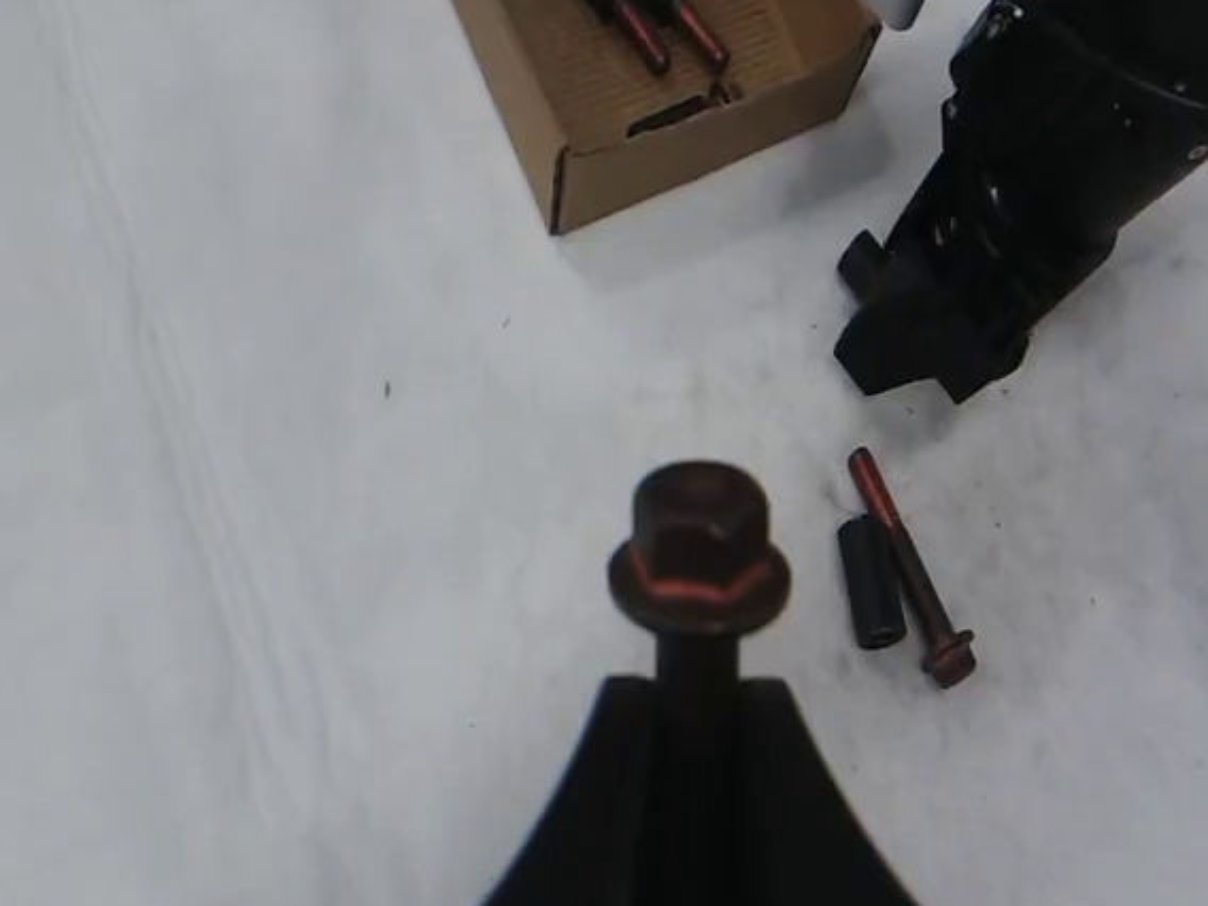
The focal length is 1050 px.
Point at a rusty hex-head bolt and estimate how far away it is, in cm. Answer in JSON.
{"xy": [702, 568], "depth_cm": 10.0}
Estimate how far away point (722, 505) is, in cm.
9.9
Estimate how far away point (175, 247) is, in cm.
36.8
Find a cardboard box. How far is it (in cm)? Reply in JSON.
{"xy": [800, 43], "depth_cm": 42.1}
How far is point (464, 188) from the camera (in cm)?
39.5
